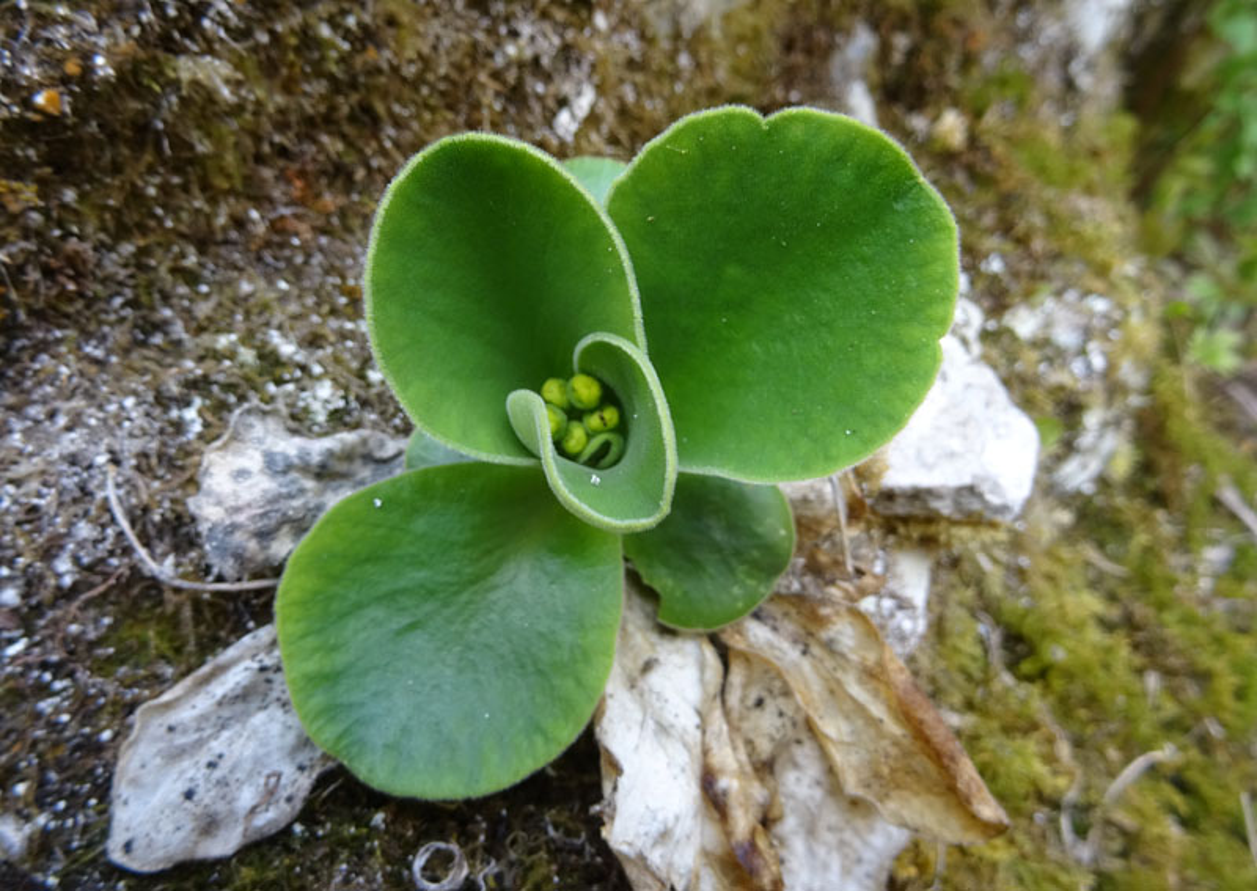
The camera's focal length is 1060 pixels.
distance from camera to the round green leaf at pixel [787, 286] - 0.13 m
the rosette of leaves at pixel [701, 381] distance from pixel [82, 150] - 0.09 m
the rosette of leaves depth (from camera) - 0.13 m
